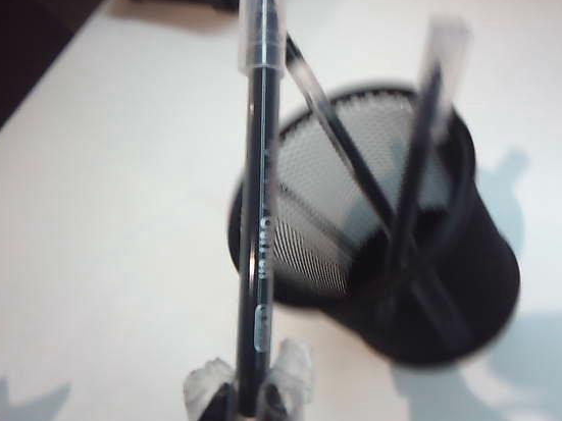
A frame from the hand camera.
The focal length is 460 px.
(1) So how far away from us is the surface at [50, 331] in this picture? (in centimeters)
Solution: 38.6
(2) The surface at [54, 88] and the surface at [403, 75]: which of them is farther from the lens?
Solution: surface at [54, 88]
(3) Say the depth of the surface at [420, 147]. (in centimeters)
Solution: 15.0
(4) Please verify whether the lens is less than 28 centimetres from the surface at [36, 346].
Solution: No.
